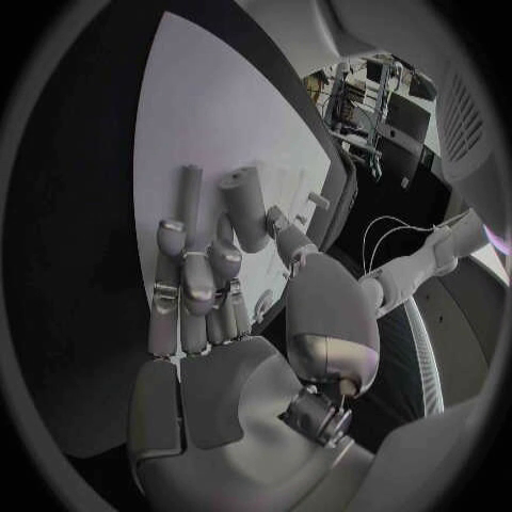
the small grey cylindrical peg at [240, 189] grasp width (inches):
1.2
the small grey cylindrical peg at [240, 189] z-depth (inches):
4.1
